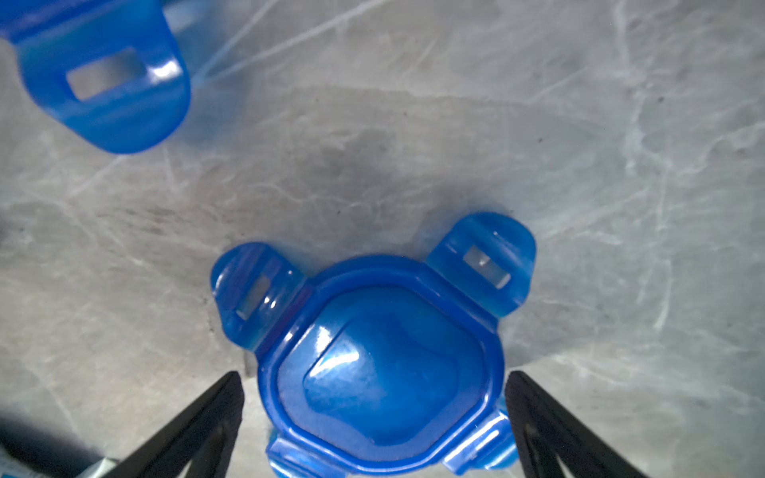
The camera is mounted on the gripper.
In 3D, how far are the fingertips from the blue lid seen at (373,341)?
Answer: Approximately 0.017m
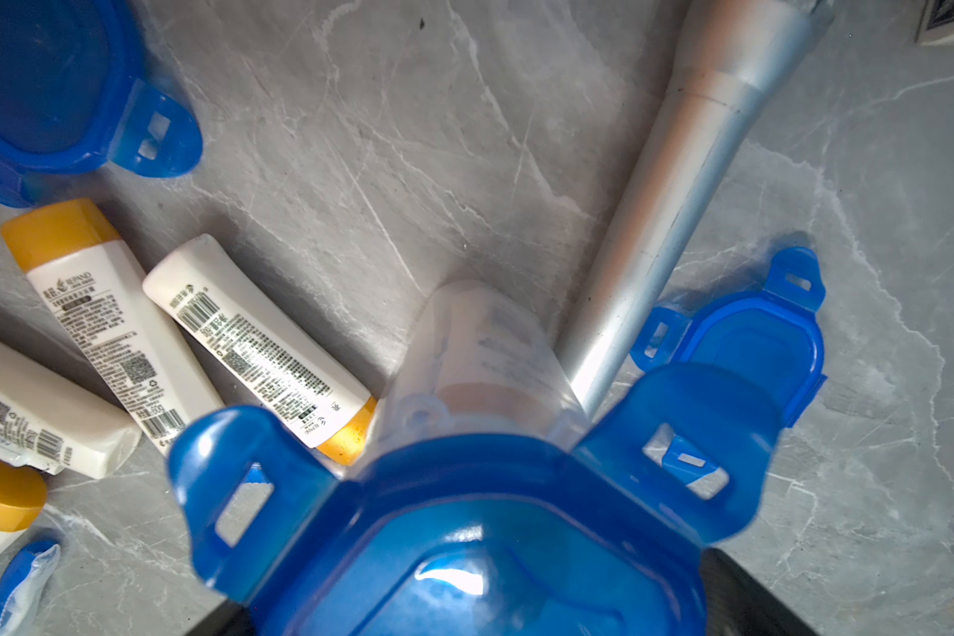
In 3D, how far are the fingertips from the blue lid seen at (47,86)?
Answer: Approximately 0.236m
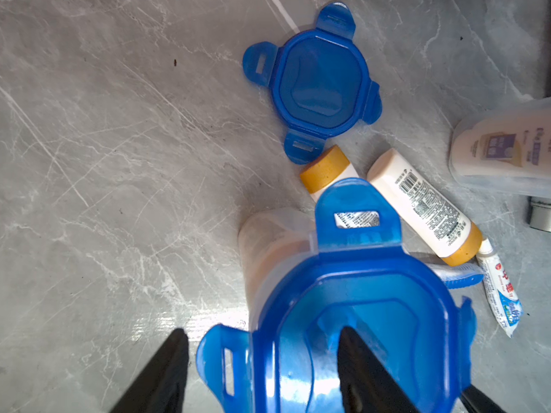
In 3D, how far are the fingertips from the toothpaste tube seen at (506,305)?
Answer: Approximately 0.311m
